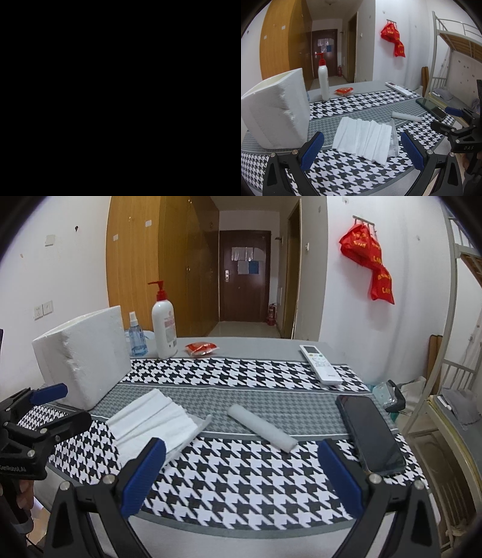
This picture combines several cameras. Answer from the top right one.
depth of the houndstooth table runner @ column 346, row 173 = 14.0cm.
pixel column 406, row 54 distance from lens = 142.7cm.
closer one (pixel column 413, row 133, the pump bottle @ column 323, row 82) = Pixel column 413, row 133.
